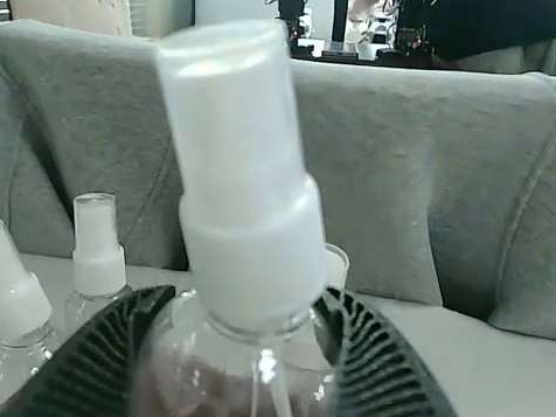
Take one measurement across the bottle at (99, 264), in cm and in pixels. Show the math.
Physical size ≈ 2.3 cm
Edge pixels: (72, 262), (124, 266)
Size in the image = √((124 − 72)² + (266 − 262)²) = 52 px
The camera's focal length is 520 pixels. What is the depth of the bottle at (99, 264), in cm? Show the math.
Distance from the camera = focal length × physical size / size in the image = 520 × 2.3 / 52 = 23.0 cm
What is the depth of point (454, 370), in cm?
36.1
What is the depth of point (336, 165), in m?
0.352
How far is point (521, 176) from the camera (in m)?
0.323
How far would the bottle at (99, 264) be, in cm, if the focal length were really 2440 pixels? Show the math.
Distance from the camera = focal length × physical size / size in the image = 2440 × 2.3 / 52 = 107.9 cm
